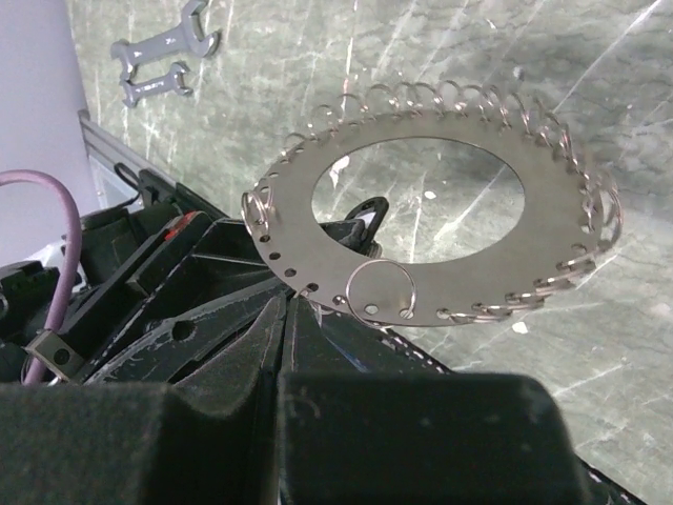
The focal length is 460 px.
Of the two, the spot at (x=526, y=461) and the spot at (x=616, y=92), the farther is the spot at (x=616, y=92).
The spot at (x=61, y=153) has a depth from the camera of 0.697m.
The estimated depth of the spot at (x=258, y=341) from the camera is 0.100m.
